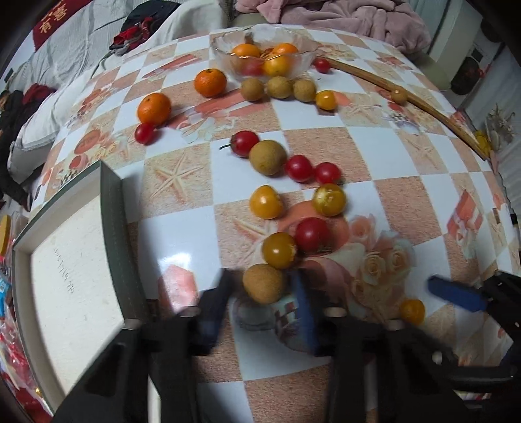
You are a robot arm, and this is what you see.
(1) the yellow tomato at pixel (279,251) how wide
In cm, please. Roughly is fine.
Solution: 2 centimetres
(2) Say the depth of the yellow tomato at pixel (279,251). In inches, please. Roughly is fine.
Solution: 4 inches
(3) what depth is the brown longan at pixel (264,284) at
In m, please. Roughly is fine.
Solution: 0.11 metres
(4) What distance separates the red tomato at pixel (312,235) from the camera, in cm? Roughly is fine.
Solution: 12 centimetres
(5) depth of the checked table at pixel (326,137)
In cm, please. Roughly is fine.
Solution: 17 centimetres
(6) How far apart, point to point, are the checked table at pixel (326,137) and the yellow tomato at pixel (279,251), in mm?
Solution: 119 millimetres
